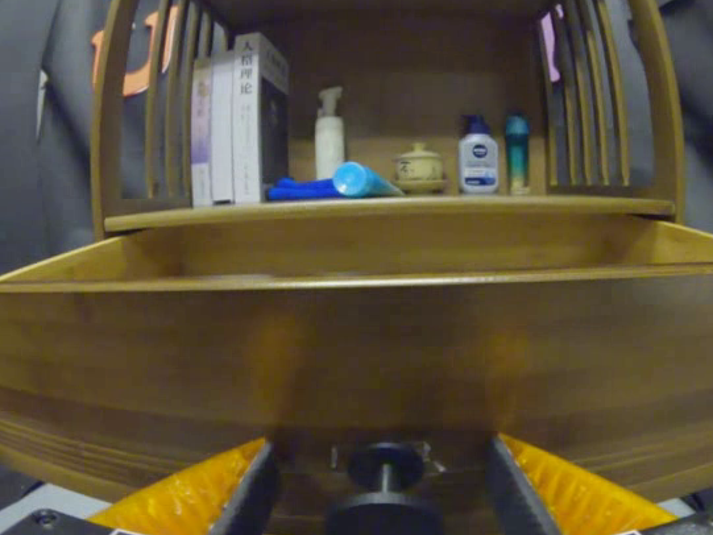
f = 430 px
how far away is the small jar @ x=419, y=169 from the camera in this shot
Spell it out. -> fifty-nine centimetres
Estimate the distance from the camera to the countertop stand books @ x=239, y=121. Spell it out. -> fifty-one centimetres
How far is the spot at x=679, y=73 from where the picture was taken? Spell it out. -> sixty-eight centimetres
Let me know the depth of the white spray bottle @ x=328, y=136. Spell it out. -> sixty-one centimetres
